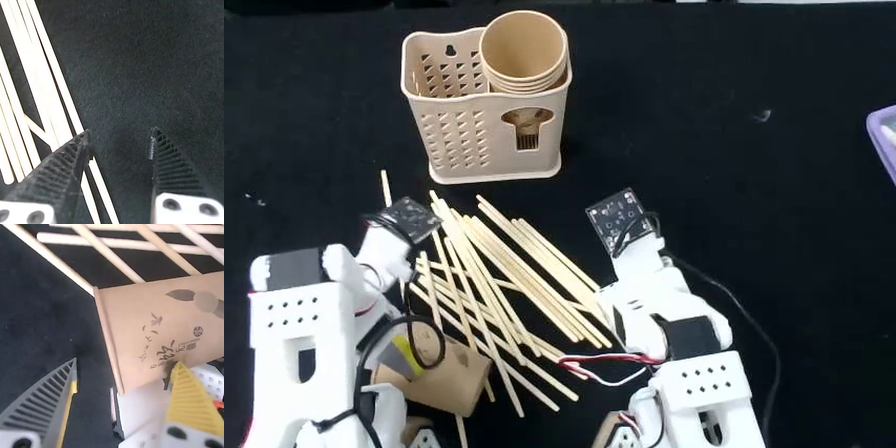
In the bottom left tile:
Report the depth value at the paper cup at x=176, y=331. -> 146 mm
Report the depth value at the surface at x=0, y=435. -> 69 mm
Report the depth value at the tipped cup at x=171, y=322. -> 145 mm
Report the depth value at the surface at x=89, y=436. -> 238 mm
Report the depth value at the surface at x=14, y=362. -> 184 mm
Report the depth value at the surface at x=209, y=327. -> 156 mm
